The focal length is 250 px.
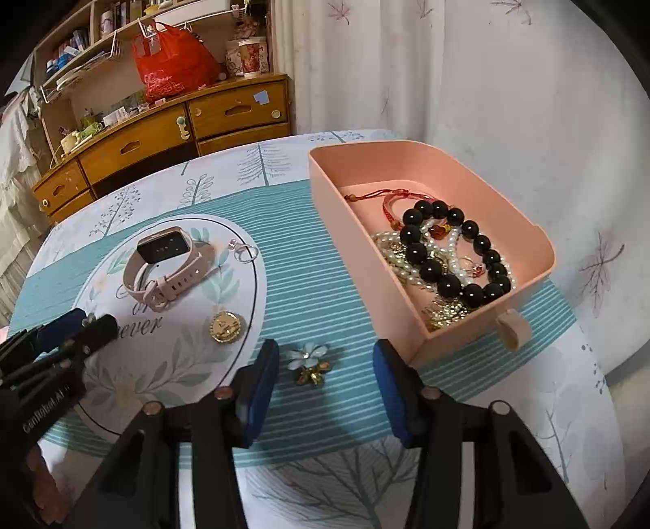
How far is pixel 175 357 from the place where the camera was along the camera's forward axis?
0.124 m

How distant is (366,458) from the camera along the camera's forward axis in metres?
0.094

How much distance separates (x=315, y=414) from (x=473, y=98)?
306 mm

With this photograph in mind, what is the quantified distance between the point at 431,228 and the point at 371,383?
0.119 metres

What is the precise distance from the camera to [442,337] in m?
0.088

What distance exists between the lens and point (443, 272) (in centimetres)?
14.2

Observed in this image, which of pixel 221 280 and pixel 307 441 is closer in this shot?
pixel 307 441

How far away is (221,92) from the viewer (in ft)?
1.924

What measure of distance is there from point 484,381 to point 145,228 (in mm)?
313

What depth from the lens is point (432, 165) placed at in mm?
205

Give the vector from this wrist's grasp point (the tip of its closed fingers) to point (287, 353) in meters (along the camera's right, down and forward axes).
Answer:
(-0.022, 0.003, 0.000)

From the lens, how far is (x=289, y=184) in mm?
235

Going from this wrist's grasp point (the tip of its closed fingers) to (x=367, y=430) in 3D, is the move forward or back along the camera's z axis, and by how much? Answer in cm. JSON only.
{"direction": "back", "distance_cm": 2.6}

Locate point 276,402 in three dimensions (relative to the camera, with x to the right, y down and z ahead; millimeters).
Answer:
(-25, 61, 112)

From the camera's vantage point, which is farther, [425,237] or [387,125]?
[387,125]

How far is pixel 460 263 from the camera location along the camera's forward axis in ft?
0.533

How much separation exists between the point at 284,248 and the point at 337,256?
1.57 inches

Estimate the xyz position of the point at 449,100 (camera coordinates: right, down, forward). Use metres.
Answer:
(0.143, -0.208, 0.206)

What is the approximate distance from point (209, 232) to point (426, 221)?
175mm

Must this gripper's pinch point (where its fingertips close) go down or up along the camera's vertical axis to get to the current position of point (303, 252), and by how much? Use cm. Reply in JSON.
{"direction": "up", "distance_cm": 5.6}

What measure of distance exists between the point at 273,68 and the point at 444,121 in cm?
93.8

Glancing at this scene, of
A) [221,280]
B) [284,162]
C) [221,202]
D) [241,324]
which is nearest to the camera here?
[241,324]

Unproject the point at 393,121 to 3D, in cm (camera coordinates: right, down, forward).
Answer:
(11.7, -27.7, 36.2)

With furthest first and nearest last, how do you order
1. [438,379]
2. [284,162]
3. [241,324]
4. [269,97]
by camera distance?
[269,97] > [284,162] > [241,324] > [438,379]

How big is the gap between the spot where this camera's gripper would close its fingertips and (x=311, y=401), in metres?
0.030

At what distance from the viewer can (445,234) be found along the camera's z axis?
0.176 m
